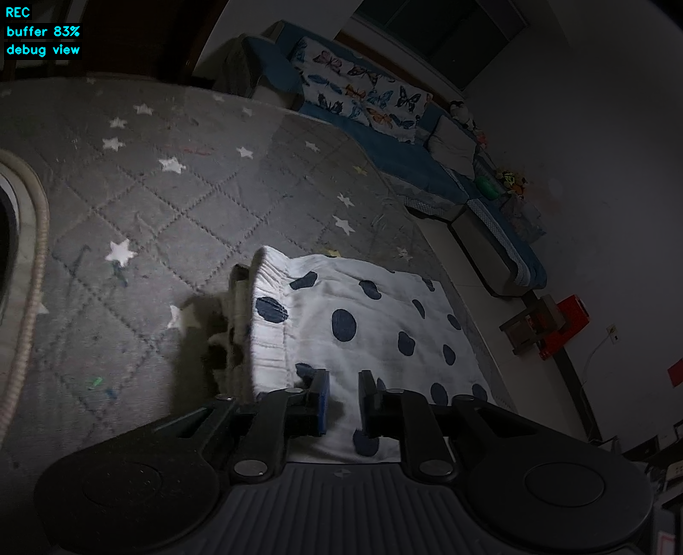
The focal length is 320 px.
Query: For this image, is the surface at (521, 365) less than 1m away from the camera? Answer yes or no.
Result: no
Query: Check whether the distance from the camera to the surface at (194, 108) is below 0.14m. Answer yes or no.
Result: no
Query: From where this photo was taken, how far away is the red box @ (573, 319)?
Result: 2.24m
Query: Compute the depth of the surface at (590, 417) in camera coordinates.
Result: 2.20m
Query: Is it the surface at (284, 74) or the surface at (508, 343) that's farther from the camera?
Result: the surface at (508, 343)
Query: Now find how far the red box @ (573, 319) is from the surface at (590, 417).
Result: 1.04m
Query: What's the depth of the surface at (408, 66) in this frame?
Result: 2.36m
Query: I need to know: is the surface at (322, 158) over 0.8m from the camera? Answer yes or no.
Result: no
